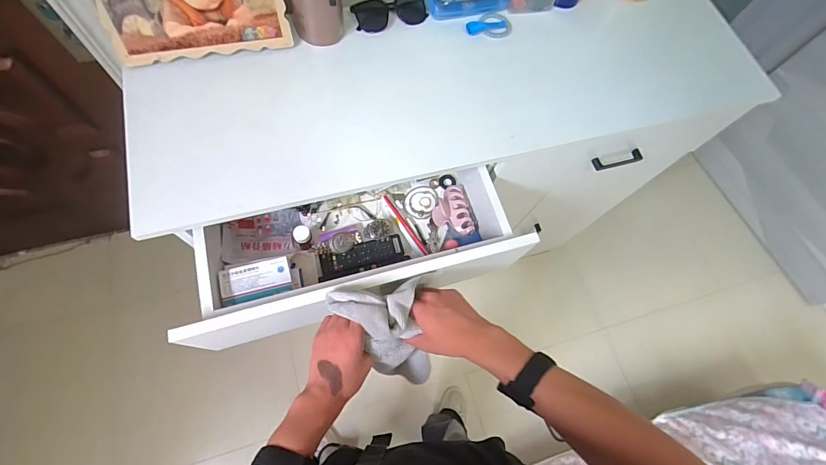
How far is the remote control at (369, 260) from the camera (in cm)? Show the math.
Edge pixels: (319, 269), (403, 247)
Real size across the line of sight ≈ 15.9 cm
Size in pixels = √((403 − 319)² + (269 − 247)²) = 87 px
Focal length ≈ 380 px
Distance from the camera = focal length × real size ÷ size in pixels = 380 × 15.9 ÷ 87 = 69.4 cm
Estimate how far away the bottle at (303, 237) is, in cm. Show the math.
Edge pixels: (302, 224), (302, 250)
Real size across the line of sight ≈ 4.5 cm
Size in pixels = 250 − 224 = 26 px
Distance from the camera = focal length × real size ÷ size in pixels = 380 × 4.5 ÷ 26 = 65.8 cm
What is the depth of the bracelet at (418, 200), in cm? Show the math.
Edge pixels: (402, 202), (437, 202)
Real size across the line of sight ≈ 7.0 cm
Size in pixels = 437 − 402 = 35 px
Distance from the camera = focal length × real size ÷ size in pixels = 380 × 7.0 ÷ 35 = 76.0 cm
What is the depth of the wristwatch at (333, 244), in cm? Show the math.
Edge pixels: (312, 248), (360, 237)
Real size across the line of sight ≈ 9.1 cm
Size in pixels = √((360 − 312)² + (248 − 237)²) = 49 px
Distance from the camera = focal length × real size ÷ size in pixels = 380 × 9.1 ÷ 49 = 70.6 cm
